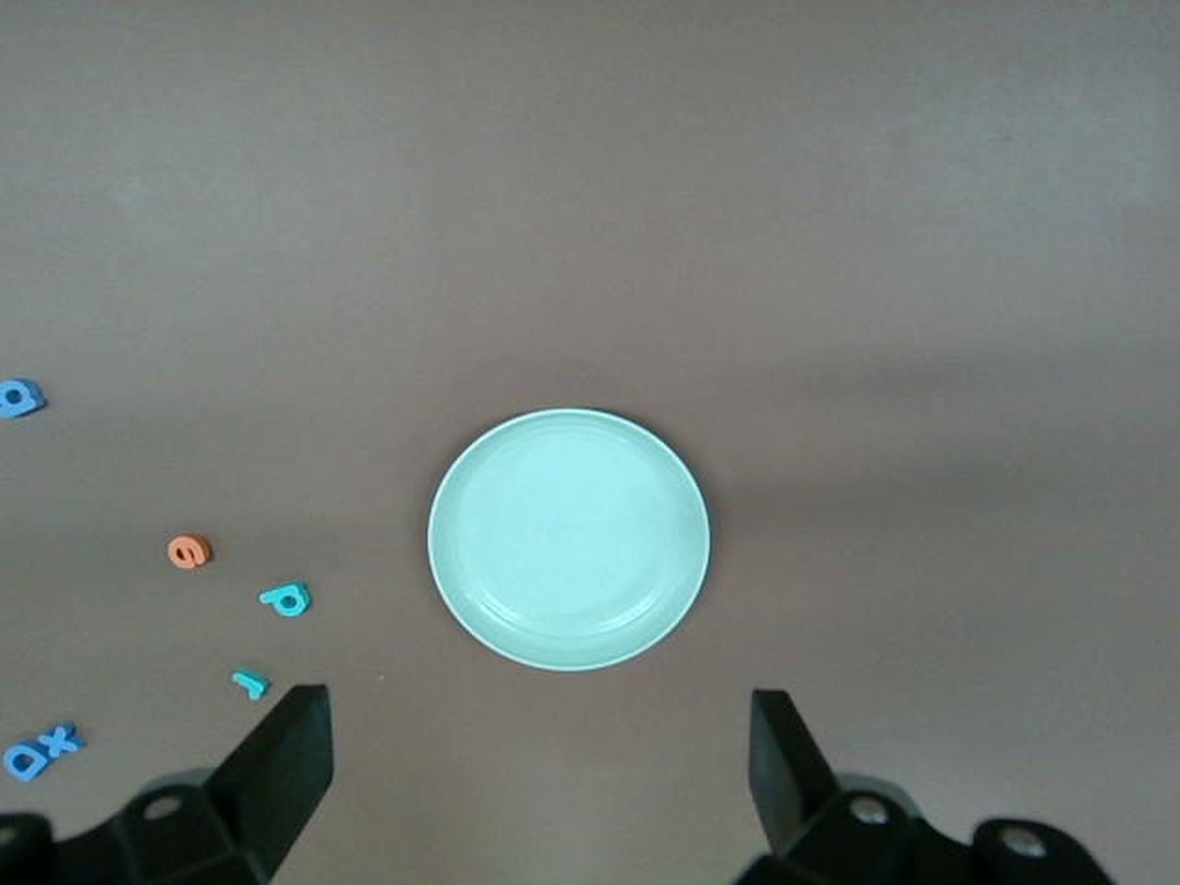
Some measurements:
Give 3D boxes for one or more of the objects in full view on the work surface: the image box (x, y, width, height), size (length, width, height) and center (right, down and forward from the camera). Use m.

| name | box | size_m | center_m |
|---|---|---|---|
| light turquoise plate | [428, 409, 282, 262] | [0.193, 0.192, 0.020] | [-0.015, 0.072, 0.518] |

